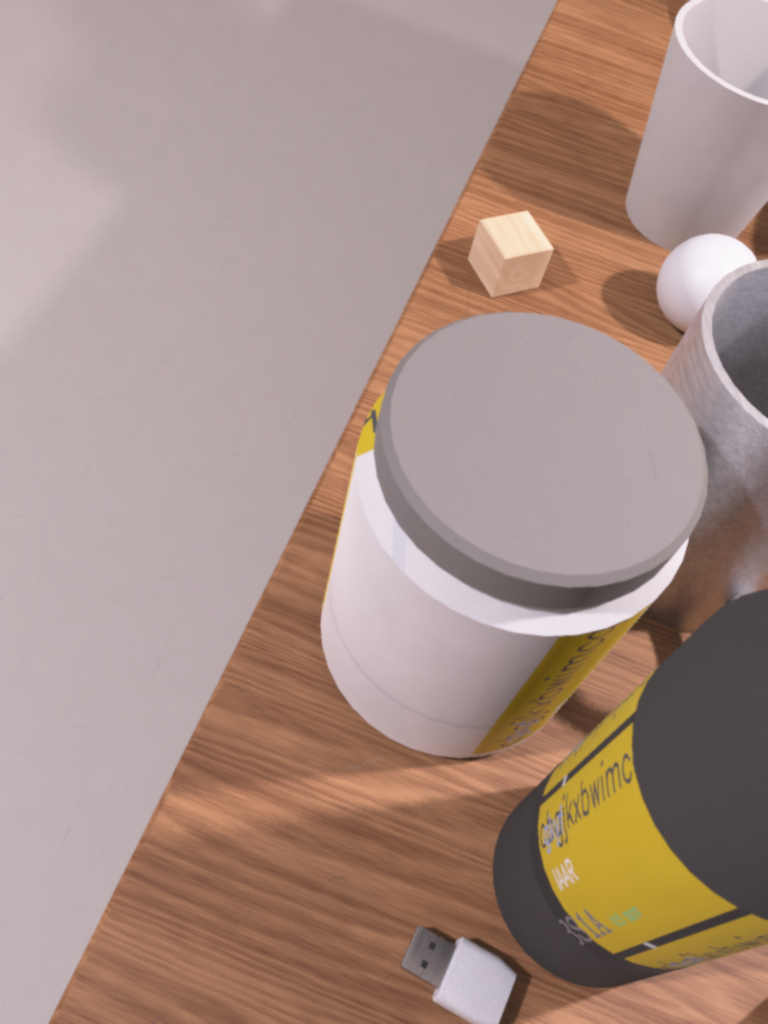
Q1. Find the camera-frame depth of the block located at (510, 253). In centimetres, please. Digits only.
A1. 39.8

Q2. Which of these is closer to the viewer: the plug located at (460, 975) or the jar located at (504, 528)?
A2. jar

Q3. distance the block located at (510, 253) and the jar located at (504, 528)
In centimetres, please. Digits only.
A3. 22.0

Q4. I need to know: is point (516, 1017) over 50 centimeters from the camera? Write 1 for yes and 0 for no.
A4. 0

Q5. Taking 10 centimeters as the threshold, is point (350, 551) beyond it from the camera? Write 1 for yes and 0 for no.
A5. 1

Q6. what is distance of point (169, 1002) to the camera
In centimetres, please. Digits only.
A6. 25.7

